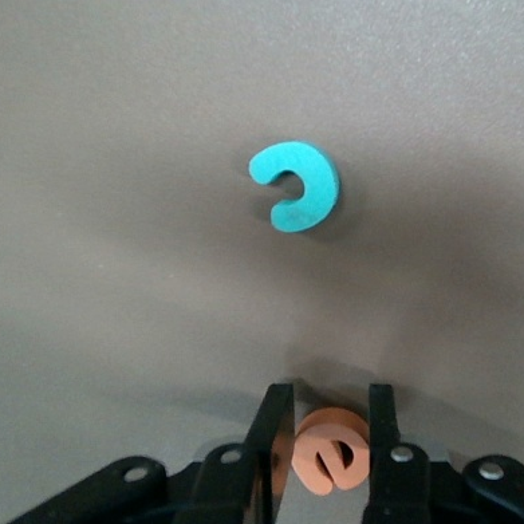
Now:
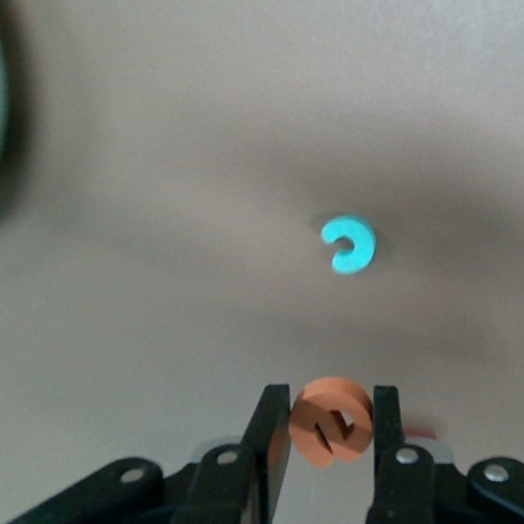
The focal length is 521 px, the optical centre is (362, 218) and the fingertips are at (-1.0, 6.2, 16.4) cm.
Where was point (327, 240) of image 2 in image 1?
[262, 178]
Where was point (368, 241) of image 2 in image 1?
[327, 178]
